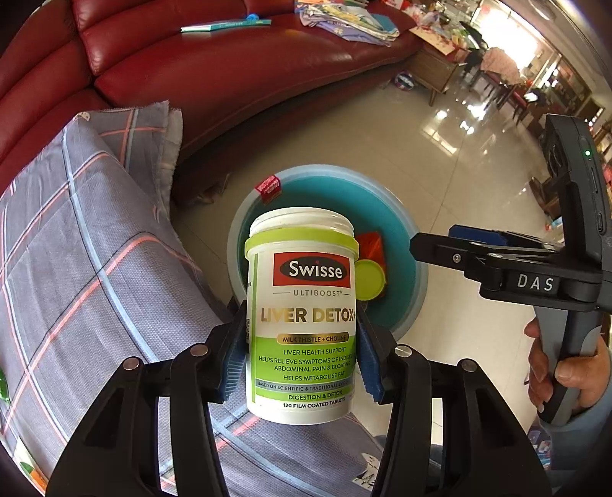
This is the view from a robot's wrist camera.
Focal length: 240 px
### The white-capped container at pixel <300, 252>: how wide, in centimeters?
Around 4.5 centimeters

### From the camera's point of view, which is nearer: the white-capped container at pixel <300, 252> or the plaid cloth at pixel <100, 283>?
The white-capped container

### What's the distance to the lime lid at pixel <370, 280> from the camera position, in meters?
Around 0.280 meters

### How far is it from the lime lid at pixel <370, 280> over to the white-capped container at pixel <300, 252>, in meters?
Around 0.214 meters

